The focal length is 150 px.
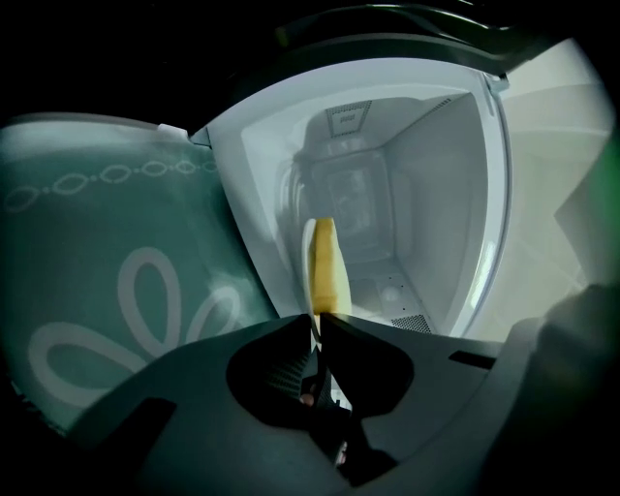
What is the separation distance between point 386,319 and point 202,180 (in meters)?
0.282

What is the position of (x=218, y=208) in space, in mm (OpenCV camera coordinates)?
(-77, -31, 109)

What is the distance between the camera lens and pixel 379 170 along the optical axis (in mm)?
260

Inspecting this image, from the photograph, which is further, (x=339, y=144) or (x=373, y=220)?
(x=373, y=220)

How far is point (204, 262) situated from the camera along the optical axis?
0.093 metres

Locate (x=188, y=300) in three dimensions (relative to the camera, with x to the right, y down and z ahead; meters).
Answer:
(-0.080, 0.036, 0.076)

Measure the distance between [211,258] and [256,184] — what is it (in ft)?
0.212

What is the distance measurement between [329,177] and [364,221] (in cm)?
11.7

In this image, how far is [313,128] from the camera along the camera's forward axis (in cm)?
15.4

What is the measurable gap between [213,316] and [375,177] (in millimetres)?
329

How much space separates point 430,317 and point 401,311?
4.7 cm

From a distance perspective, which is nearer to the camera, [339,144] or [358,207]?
[339,144]

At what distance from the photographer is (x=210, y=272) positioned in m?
0.097

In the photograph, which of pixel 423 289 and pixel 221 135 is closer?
pixel 221 135

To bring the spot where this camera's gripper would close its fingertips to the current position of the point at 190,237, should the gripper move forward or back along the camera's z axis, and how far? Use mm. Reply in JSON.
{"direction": "back", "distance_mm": 26}

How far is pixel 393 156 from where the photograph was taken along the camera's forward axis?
0.217 metres

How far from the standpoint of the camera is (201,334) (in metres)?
0.080

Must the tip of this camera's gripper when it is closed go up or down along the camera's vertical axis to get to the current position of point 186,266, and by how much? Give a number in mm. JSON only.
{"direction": "up", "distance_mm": 40}

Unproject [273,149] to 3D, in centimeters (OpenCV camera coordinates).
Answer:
(-3.5, -9.1, 12.1)

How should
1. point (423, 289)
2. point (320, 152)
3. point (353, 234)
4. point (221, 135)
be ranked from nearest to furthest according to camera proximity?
point (221, 135) → point (423, 289) → point (320, 152) → point (353, 234)

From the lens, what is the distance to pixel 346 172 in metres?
0.272

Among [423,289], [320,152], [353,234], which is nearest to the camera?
[423,289]

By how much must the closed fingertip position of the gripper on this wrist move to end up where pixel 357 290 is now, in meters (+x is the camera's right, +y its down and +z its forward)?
(0.082, 0.031, 0.157)

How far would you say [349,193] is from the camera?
11.23 inches

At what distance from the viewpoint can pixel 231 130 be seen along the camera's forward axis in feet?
0.256

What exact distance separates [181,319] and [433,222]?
27.3cm

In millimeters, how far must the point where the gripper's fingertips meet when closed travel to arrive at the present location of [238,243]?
95
